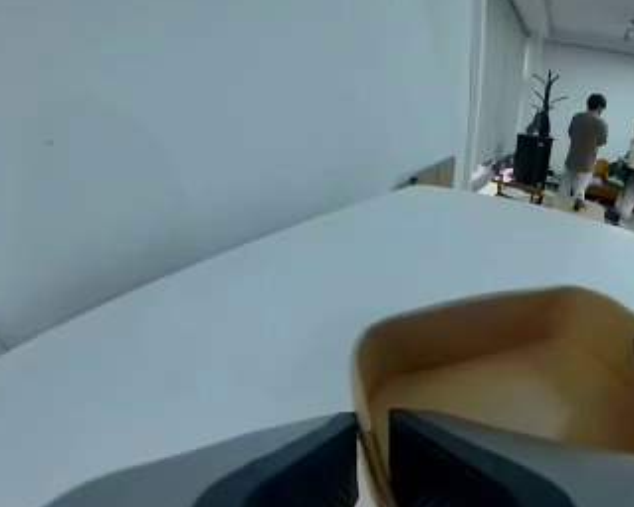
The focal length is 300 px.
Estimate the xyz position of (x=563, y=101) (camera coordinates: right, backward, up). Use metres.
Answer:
(3.404, -3.131, 2.253)

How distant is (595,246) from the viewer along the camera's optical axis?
0.368 m

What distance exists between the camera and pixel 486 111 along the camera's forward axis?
93.24 inches

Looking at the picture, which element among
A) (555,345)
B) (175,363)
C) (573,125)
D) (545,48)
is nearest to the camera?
(555,345)

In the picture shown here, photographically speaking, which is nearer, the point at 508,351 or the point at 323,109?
the point at 508,351

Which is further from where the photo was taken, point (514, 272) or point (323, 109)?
point (323, 109)

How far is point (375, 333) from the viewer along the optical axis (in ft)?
0.466

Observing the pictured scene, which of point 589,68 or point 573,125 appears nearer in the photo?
point 573,125

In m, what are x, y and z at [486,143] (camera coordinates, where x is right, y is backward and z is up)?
(1.666, -2.610, 1.139)

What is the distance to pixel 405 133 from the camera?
936 millimetres

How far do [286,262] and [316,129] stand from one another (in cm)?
37.0

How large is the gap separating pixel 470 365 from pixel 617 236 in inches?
20.83

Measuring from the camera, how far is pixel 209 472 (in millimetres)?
63

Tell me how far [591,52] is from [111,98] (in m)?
5.472

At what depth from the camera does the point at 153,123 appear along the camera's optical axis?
1.334ft

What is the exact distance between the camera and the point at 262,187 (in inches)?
22.81

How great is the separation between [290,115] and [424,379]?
0.571 meters

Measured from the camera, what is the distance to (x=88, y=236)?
376mm

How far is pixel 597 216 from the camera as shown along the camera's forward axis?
1.973 m

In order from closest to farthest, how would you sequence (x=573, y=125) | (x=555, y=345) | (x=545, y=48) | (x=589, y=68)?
1. (x=555, y=345)
2. (x=573, y=125)
3. (x=589, y=68)
4. (x=545, y=48)

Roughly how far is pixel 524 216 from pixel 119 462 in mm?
675

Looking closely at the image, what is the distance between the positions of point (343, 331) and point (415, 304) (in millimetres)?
87

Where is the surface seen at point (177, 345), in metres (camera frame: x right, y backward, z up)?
(-0.144, -0.287, -0.091)
